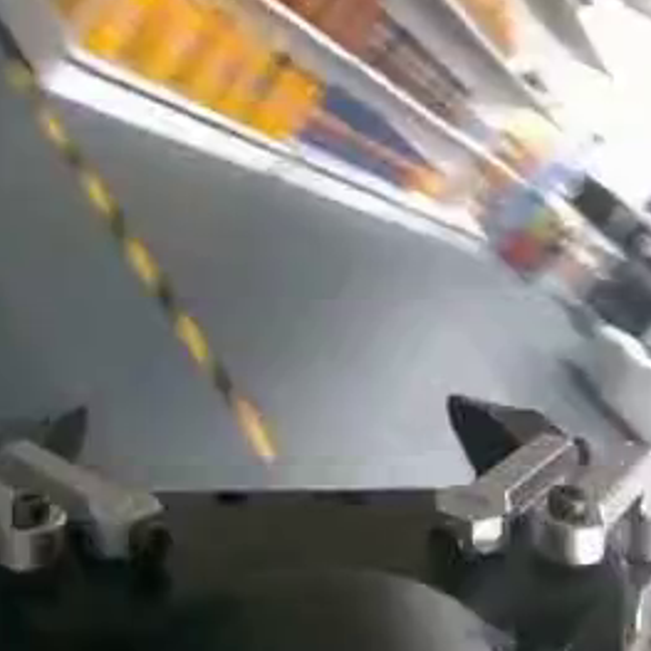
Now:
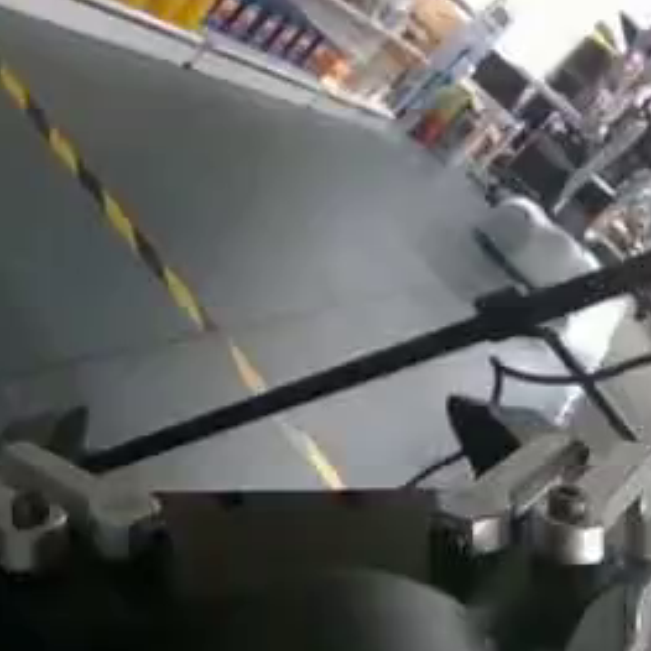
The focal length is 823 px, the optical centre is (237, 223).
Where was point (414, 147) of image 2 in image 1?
[502, 267]
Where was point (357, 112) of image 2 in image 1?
[444, 229]
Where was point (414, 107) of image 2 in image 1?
[504, 226]
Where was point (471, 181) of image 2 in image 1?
[561, 307]
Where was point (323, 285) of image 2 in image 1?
[401, 418]
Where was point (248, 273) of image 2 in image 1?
[322, 401]
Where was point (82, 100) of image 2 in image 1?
[164, 207]
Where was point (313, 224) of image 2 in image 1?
[393, 348]
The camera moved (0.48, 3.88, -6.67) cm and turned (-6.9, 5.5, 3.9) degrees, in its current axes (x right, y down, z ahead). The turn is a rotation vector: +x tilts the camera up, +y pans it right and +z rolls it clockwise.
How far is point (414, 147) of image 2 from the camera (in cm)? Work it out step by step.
Match in image 1: (502, 267)
Lens distortion: small
With the camera's turn undone = (502, 267) rotated by (6.9, -5.5, -3.9) degrees = (417, 153)
Parallax in y = 153 − 147 = 6 px, too small to triangulate
Depth ≈ 464.6 cm
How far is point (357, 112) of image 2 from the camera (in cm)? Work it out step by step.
Match in image 1: (444, 229)
Lens distortion: small
With the camera's turn undone = (444, 229) rotated by (6.9, -5.5, -3.9) degrees = (359, 119)
Parallax in y = 119 − 112 = 7 px, too small to triangulate
Depth ≈ 382.5 cm
